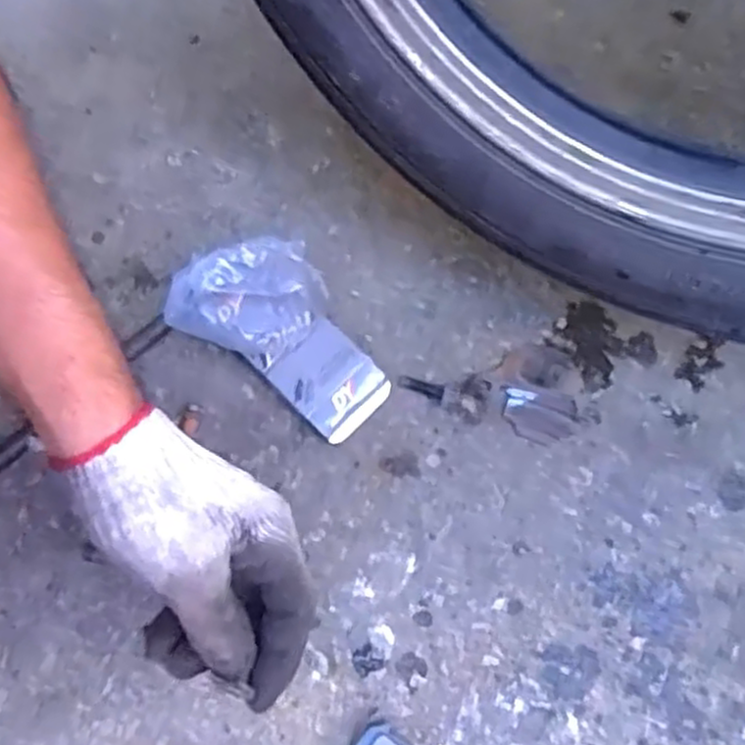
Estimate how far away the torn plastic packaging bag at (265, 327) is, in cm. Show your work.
Endpoints: (194, 258), (388, 397)
Actual span ≈ 14.9 cm
Span in the image = √((388 - 194)² + (397 - 258)²) = 239 px
Focal length ≈ 760 px
Distance from the camera = focal length · actual span / span in the image = 760 · 14.9 / 239 = 47.4 cm
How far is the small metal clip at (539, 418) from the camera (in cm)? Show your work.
Endpoints: (501, 414), (577, 414)
Actual span ≈ 4.8 cm
Span in the image = 577 - 501 = 76 px
Distance from the camera = focal length · actual span / span in the image = 760 · 4.8 / 76 = 48.0 cm
